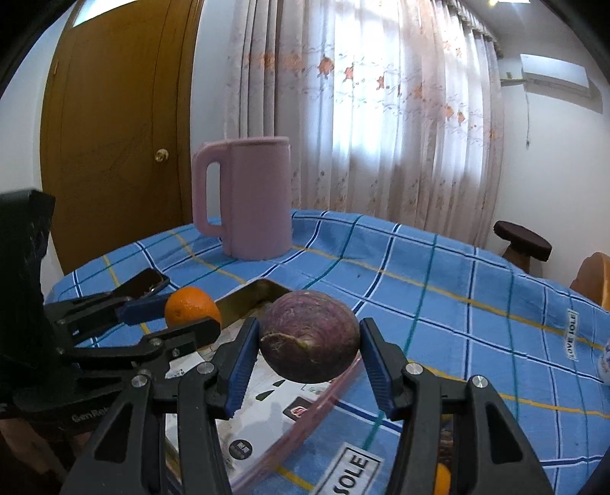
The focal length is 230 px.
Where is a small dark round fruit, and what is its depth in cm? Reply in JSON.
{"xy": [310, 334], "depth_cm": 9.2}
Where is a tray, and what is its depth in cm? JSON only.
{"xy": [280, 413], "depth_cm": 16.5}
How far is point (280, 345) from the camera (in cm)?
9.2
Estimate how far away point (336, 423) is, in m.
0.16
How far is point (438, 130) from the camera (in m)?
1.16
